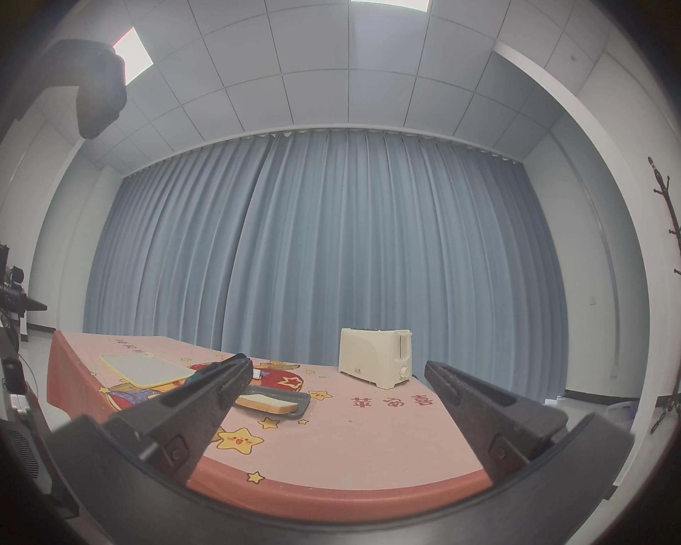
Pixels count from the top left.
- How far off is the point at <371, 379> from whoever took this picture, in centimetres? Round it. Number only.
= 47
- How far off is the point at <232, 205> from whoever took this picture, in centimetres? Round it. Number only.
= 144
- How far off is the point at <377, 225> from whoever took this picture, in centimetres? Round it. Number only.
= 135
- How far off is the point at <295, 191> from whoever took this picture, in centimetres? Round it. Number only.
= 144
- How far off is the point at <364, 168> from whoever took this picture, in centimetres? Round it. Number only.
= 150
